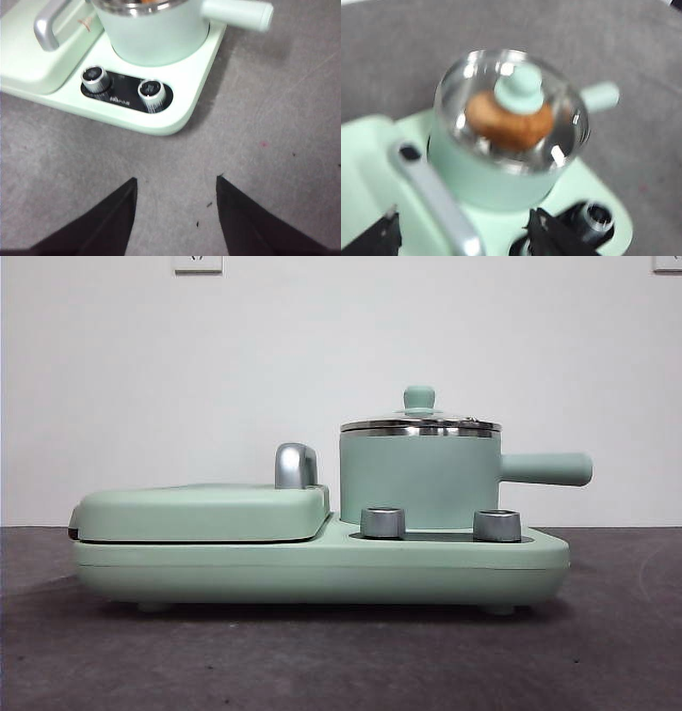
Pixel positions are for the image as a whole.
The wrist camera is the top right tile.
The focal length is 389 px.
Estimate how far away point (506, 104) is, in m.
0.37
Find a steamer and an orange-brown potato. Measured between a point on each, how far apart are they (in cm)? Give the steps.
Steamer: pixel (485, 175), depth: about 36.0 cm
Orange-brown potato: pixel (507, 120), depth: about 39.2 cm
Gap in the image plane: about 5.6 cm
Depth gap = 39.2 - 36.0 = 3.2 cm
Straight-line distance = sqrt(gap in the image plane^2 + depth gap^2) = sqrt(5.6^2 + 3.2^2) = 6.4 cm
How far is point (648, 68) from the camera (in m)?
0.72
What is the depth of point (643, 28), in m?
0.80
